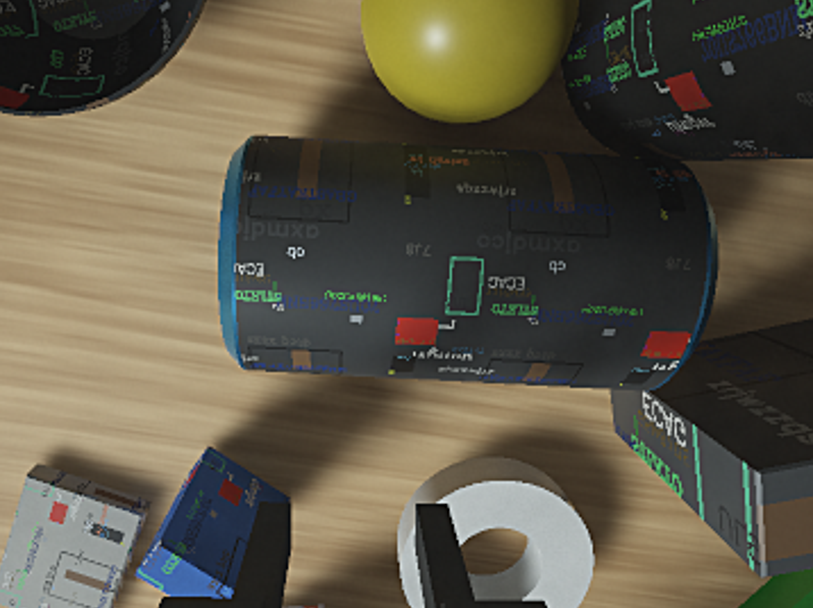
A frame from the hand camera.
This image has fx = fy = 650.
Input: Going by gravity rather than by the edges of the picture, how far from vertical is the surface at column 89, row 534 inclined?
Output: about 90°
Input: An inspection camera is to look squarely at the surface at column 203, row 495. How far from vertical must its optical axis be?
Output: about 90°
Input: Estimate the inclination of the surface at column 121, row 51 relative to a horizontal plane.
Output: about 50°
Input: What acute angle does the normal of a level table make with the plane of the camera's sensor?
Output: about 78°
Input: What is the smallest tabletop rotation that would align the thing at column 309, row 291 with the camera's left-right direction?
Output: about 4°
